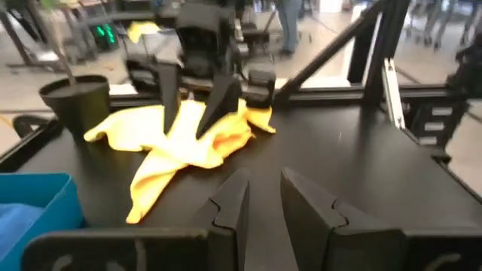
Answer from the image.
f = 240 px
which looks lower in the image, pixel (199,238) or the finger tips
In the image, pixel (199,238) appears lower than the finger tips.

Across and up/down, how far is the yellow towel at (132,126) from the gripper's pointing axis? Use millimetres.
You'd move 219 mm left and 80 mm down.

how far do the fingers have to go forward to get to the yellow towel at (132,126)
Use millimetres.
Something like 342 mm.

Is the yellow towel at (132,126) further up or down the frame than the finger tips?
The yellow towel at (132,126) is further up in the frame.

